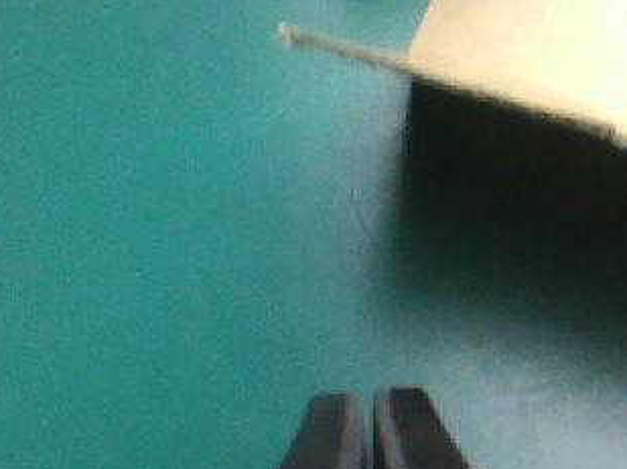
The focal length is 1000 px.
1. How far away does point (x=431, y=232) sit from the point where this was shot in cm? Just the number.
24.4
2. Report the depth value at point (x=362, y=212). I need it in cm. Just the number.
24.8
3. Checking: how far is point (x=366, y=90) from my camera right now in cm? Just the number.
25.7
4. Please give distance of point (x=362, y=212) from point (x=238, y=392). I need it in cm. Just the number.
5.3
